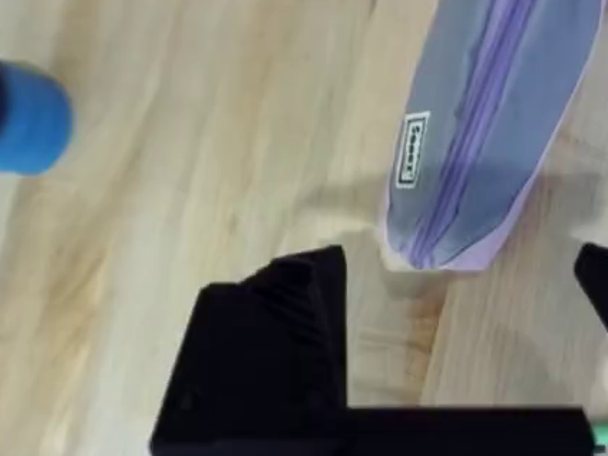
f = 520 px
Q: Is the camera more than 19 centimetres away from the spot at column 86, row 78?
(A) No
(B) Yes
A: (B) Yes
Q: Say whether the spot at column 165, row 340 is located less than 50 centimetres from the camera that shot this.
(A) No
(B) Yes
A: (B) Yes
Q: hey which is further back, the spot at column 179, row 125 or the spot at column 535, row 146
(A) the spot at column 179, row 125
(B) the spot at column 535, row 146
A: (A) the spot at column 179, row 125
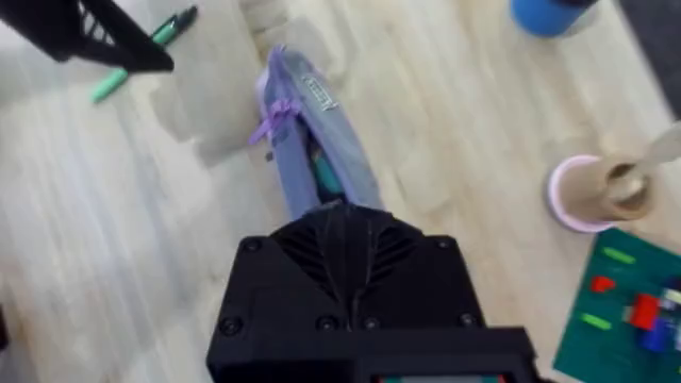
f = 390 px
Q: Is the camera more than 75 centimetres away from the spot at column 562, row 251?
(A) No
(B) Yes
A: (A) No
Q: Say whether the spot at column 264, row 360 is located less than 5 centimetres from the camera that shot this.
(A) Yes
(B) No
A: (B) No
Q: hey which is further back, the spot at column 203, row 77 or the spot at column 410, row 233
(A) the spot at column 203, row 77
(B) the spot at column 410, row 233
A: (A) the spot at column 203, row 77
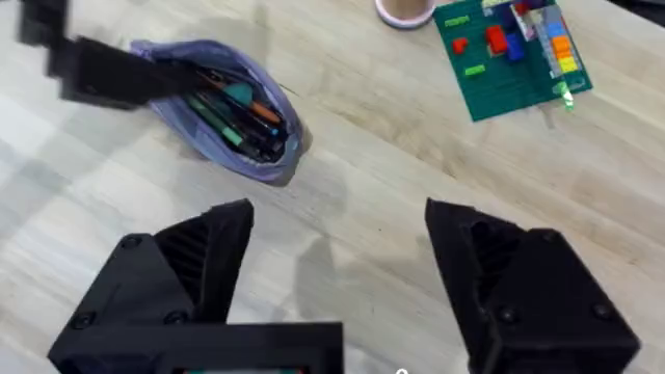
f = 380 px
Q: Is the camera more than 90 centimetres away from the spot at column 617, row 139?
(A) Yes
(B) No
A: (B) No
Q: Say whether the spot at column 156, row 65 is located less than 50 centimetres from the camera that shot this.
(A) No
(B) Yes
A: (B) Yes
